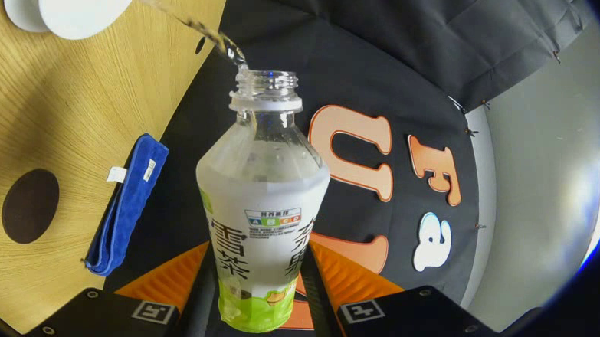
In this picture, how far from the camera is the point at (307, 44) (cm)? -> 77.1 centimeters from the camera.
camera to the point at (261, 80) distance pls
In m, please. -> 0.088 meters or so.
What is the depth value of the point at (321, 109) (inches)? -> 28.3 inches.
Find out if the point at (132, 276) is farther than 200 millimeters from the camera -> Yes.
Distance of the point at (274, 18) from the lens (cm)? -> Roughly 72.2 centimeters.
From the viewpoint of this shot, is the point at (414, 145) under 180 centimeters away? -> Yes.
